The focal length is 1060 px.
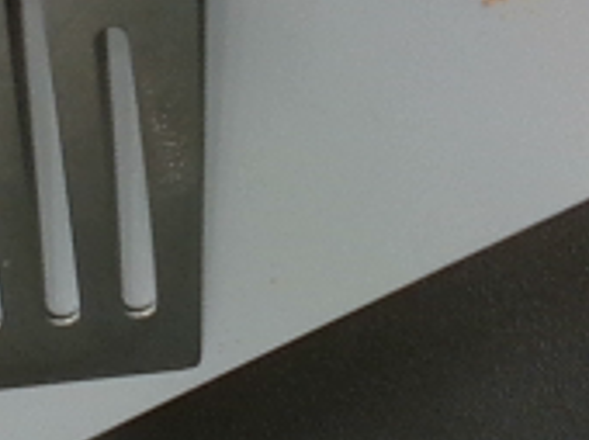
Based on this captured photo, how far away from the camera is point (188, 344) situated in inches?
6.54

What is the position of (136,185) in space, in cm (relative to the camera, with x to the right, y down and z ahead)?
(-2.2, -0.5, 14.8)

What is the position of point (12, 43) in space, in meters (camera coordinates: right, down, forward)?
(-0.035, -0.022, 0.128)

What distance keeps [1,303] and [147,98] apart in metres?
0.041

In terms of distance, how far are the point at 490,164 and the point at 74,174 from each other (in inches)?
2.35

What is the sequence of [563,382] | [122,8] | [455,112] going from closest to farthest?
[122,8] → [455,112] → [563,382]

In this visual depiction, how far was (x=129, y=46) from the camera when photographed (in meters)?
0.131

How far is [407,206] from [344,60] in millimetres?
27

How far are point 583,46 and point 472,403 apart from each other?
0.204 meters

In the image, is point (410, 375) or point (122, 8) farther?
point (410, 375)

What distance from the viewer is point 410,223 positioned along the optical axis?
16.0cm

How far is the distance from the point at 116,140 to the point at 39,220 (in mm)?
17

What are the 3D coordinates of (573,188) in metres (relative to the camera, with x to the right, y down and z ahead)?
(0.041, -0.005, 0.162)

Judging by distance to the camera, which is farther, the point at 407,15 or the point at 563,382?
the point at 563,382

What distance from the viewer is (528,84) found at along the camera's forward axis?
0.488 ft

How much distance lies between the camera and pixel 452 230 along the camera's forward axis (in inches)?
6.40

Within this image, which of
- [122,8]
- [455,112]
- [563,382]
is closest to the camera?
[122,8]

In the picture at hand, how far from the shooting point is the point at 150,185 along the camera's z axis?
0.145m

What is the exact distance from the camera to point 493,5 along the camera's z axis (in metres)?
0.140

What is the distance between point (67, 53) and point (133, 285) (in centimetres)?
4.2

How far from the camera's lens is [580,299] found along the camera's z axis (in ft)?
1.128

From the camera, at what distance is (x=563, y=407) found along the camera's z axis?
12.76 inches

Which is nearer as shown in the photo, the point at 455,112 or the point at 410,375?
the point at 455,112
